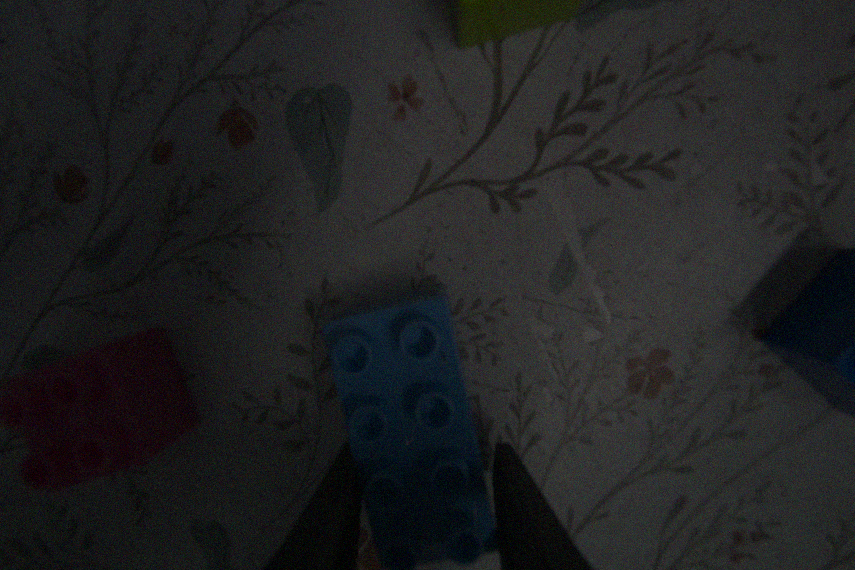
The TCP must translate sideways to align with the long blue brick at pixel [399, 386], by 8 millimeters to the left.
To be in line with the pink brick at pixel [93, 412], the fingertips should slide 89 millimeters to the left.
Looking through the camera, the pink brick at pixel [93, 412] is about 88 millimeters away.
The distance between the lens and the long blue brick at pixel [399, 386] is 82 millimeters.
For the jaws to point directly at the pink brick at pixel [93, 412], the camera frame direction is up.
